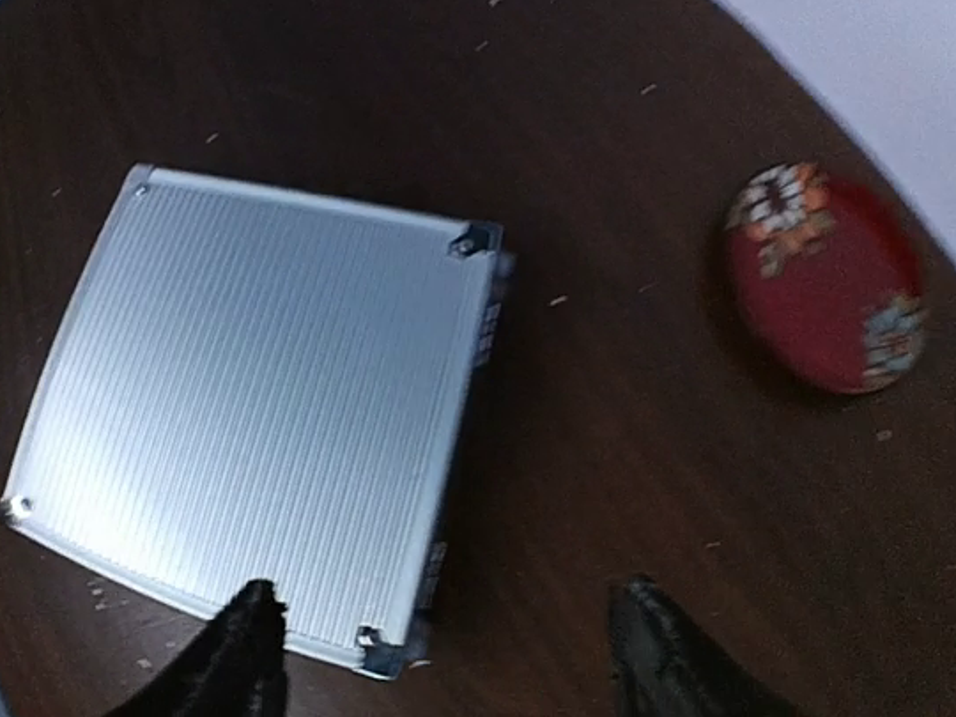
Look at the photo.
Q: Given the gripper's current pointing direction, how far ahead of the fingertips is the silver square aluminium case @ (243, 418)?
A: 13.8 centimetres.
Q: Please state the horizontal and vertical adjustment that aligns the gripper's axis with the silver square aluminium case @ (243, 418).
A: Left 8.5 centimetres; down 6.1 centimetres.
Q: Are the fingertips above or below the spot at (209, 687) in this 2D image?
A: Above.
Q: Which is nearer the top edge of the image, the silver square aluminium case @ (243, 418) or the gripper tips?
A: The silver square aluminium case @ (243, 418).
